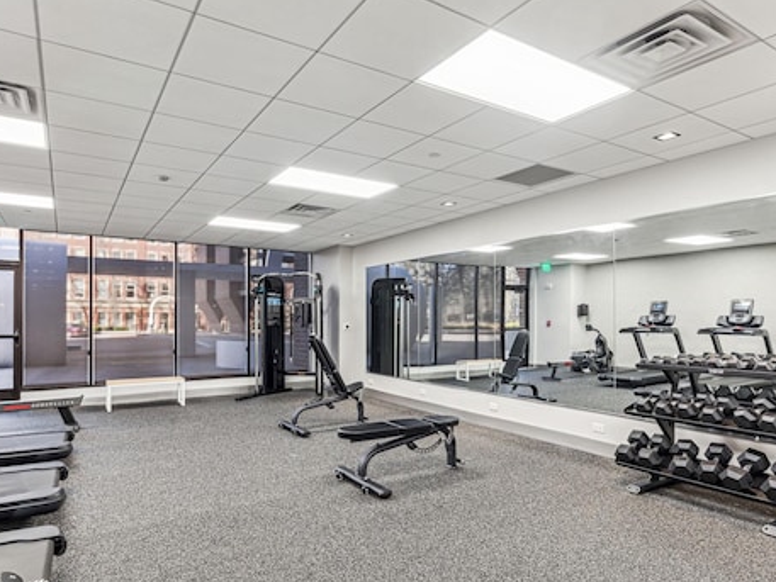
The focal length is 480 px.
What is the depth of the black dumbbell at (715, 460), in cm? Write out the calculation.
Endpoints: (723, 442), (706, 482)
Real size ≈ 32.1 cm
Size in the image = √((723 − 706)² + (482 − 442)²) = 43 px
Depth = focal length × real size / size in the image = 480 × 32.1 / 43 = 358.3 cm
